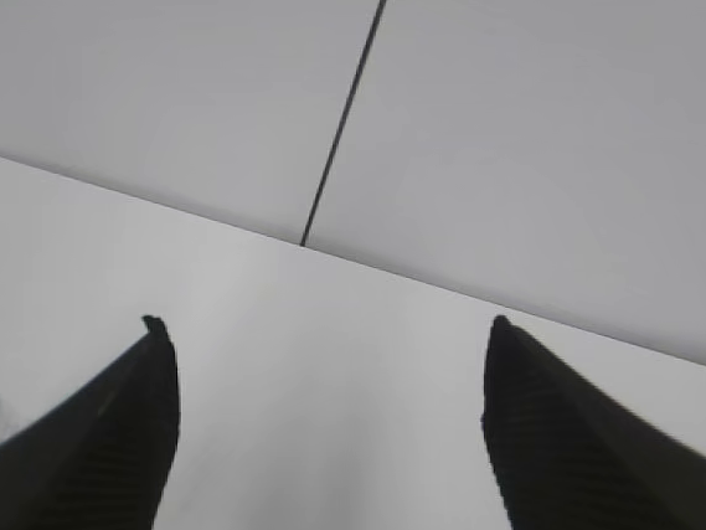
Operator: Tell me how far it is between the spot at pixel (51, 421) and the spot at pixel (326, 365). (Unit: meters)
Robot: approx. 0.356 m
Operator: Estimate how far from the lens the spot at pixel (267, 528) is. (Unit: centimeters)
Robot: approx. 35.8 cm
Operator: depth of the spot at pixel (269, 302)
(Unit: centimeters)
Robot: approx. 46.0 cm
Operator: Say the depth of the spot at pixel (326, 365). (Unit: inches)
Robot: approx. 17.2 in
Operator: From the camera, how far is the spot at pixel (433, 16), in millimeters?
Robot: approx. 335 mm
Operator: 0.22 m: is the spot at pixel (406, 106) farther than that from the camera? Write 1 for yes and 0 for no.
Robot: 1
